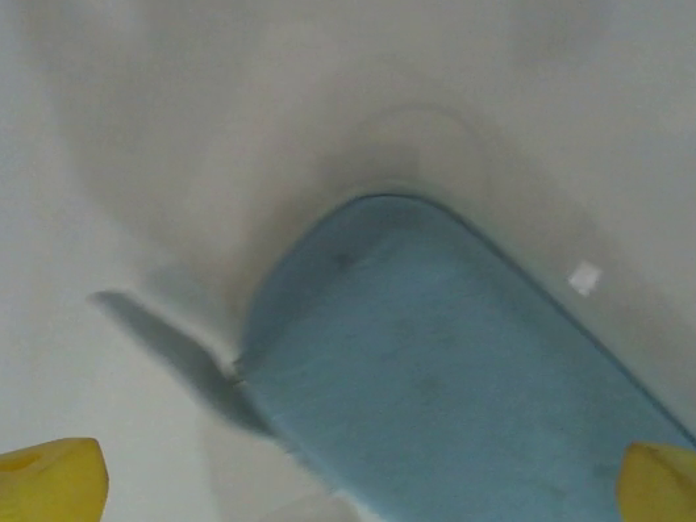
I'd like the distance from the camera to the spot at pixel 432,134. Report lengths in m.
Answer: approx. 0.156m
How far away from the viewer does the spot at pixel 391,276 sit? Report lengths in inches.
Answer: approx. 5.0in
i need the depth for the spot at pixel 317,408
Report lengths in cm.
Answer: approx. 13.3cm
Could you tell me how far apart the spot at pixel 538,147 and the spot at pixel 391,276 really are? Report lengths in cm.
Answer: approx. 6.7cm
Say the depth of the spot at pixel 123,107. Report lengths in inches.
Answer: approx. 6.2in
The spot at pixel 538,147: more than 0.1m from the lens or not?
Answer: yes
